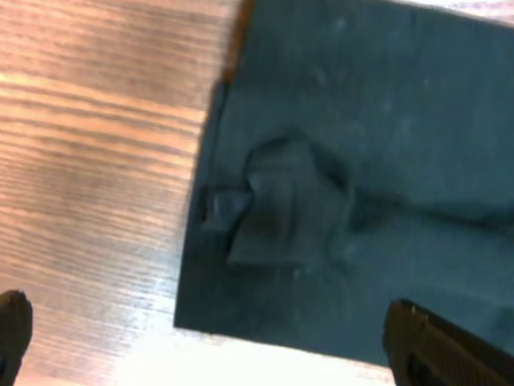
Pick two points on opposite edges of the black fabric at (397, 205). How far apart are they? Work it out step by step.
True size ≈ 16.2 cm
Endpoints: (369, 361), (434, 10)
Size in the image = √((434 - 369)² + (361 - 10)²) = 357 px
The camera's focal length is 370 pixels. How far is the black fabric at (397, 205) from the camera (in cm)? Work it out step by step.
Distance from the camera = focal length · true size / size in the image = 370 · 16.2 / 357 = 16.8 cm
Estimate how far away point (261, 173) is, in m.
0.16
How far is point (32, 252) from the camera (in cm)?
19.1
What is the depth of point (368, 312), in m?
0.17
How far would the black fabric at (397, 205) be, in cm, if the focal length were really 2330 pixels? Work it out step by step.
Distance from the camera = focal length · true size / size in the image = 2330 · 16.2 / 357 = 105.7 cm
